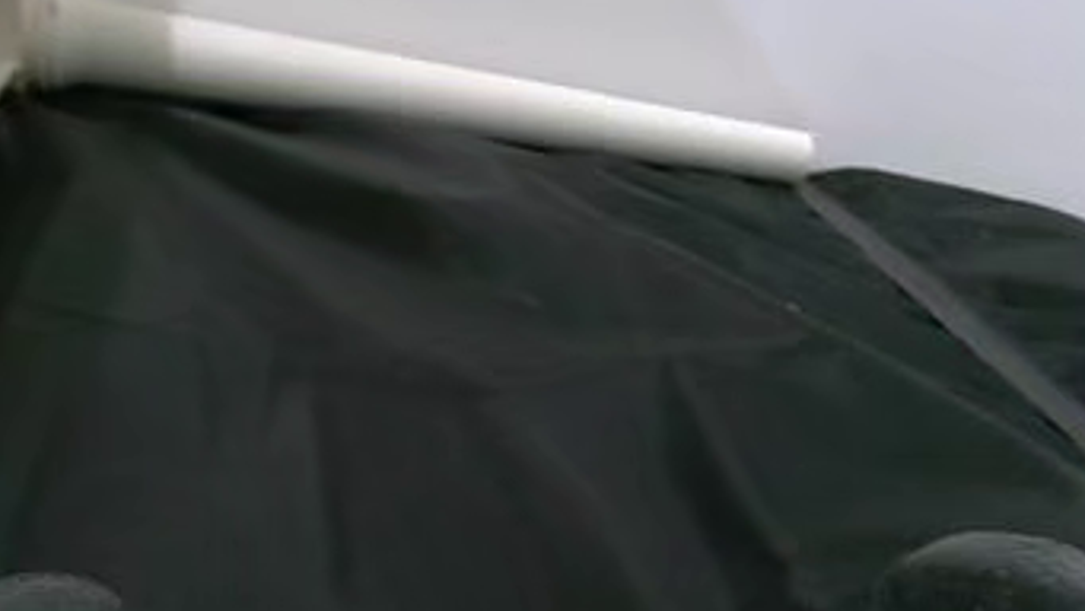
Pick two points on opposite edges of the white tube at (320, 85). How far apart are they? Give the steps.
Real size ≈ 37.0 cm
Endpoints: (32, 31), (801, 177)
Size in the image = √((801 - 32)² + (177 - 31)²) = 783 px
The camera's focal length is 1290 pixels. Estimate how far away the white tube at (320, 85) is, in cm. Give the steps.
Depth = focal length · real size / size in the image = 1290 · 37.0 / 783 = 61.0 cm
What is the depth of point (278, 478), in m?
0.287
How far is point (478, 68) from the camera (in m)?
0.612
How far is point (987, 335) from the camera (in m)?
0.467
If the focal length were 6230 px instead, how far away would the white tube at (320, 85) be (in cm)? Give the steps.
Depth = focal length · real size / size in the image = 6230 · 37.0 / 783 = 294.4 cm
